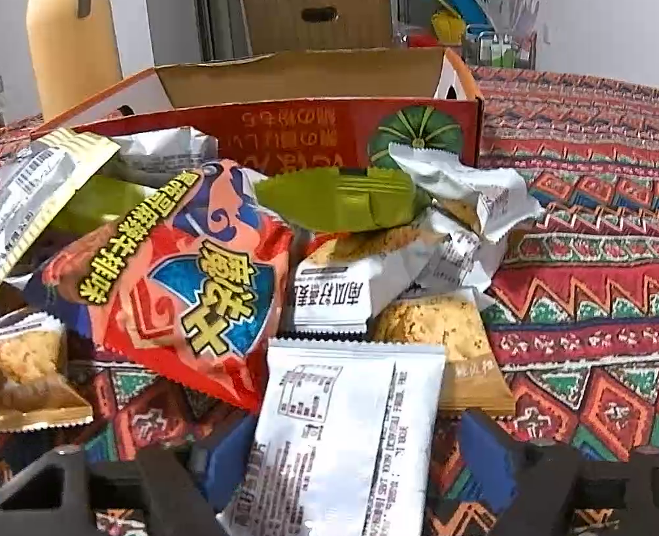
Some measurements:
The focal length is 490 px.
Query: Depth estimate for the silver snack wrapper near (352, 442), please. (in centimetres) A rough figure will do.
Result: approximately 13 centimetres
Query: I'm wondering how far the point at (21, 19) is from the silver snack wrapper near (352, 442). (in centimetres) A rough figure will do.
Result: approximately 349 centimetres
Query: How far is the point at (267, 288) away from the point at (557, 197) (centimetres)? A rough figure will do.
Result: approximately 22 centimetres
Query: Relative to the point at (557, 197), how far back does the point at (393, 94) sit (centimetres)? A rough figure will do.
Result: approximately 18 centimetres
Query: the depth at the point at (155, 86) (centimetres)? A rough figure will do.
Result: approximately 50 centimetres
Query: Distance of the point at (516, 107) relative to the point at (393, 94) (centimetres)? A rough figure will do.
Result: approximately 15 centimetres
